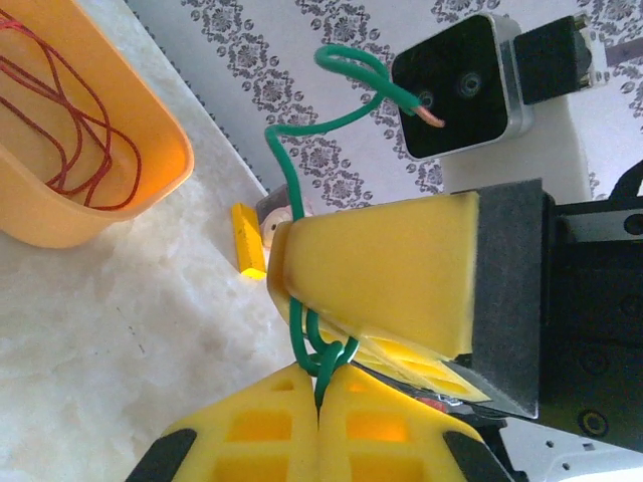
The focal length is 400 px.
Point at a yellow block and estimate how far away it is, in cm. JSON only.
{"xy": [251, 260], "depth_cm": 42.5}
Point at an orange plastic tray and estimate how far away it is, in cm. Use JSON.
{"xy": [47, 220], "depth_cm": 22.9}
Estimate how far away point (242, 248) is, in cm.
43.4
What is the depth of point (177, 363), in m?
0.303
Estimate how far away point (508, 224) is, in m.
0.086
